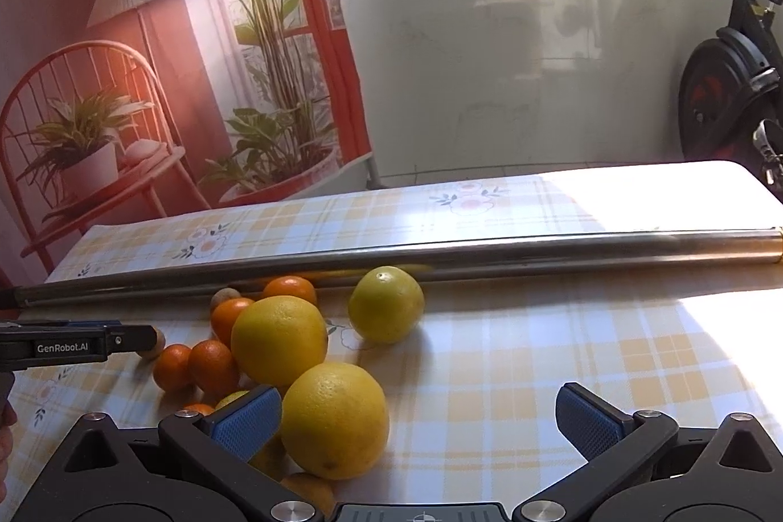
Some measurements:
Q1. Okay, the exercise bike versus the green-yellow fruit at (x=386, y=304): which one's closer to the camera?
A1. The green-yellow fruit.

Q2. Which has the larger distance to the camera, the orange at (x=212, y=366) or the large lemon at (x=335, y=410)?
A2. The orange.

Q3. How wide is the green-yellow fruit at (x=386, y=304), so I know how far to open the claw? A rough figure will do.
A3. 0.04 m.

